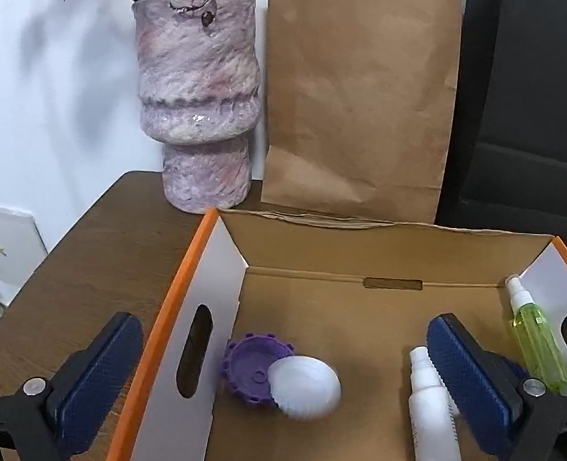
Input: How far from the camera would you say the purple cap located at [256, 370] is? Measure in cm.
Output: Around 21.0 centimeters.
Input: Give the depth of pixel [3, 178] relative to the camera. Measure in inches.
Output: Around 22.0 inches.
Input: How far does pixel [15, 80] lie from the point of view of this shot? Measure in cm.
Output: Somewhere near 41.4 centimeters.
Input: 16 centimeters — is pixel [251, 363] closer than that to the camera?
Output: no
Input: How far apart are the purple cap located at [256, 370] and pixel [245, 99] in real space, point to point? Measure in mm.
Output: My estimate is 244 millimeters.
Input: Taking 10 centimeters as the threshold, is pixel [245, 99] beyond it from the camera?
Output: yes
